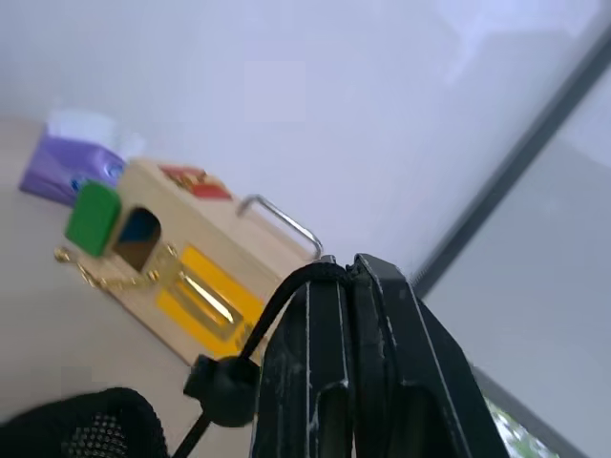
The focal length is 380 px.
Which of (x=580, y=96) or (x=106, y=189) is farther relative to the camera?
(x=580, y=96)

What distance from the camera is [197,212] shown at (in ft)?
1.098

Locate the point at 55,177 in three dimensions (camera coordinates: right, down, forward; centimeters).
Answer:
(-27.8, -5.8, 41.5)

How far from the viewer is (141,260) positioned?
0.359m

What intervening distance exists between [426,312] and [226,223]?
291 millimetres

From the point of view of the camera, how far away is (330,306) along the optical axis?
7.1cm

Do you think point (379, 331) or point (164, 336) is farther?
point (164, 336)

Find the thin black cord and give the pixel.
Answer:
[276, 310]

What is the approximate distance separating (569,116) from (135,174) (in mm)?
659

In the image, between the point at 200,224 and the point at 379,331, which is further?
the point at 200,224

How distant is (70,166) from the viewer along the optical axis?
42.4cm

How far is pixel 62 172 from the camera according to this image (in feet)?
1.370

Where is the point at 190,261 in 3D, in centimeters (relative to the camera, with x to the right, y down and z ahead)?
(-10.1, 3.0, 33.8)

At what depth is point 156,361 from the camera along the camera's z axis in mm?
335

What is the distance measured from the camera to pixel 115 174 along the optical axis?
1.467 feet

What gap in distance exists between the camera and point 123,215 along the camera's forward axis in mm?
354

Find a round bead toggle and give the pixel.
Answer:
(219, 387)
